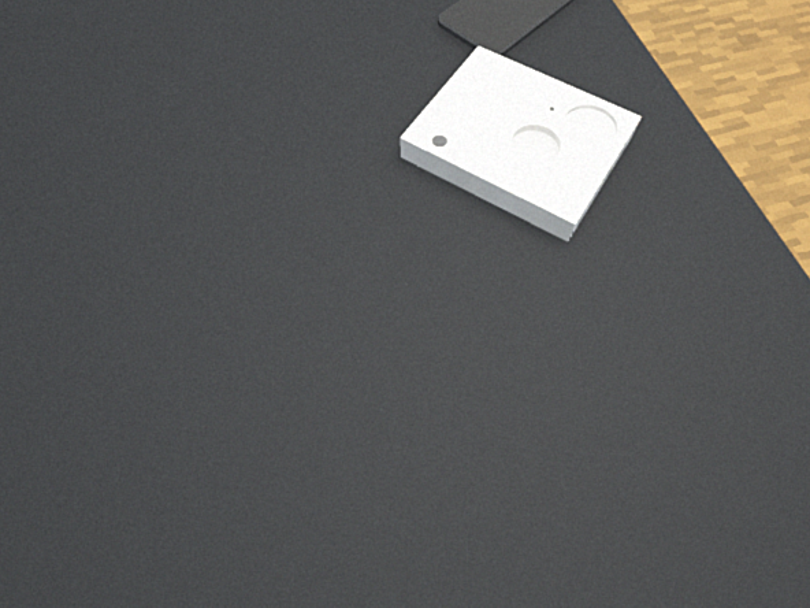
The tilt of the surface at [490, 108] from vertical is 90°.
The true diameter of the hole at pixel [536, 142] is 3.8 cm.
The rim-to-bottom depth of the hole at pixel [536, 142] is 0.7 cm.
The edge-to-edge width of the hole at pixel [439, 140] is 1.3 cm.
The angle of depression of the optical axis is 63°.
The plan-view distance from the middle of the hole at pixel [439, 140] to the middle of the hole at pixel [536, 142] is 7.3 cm.
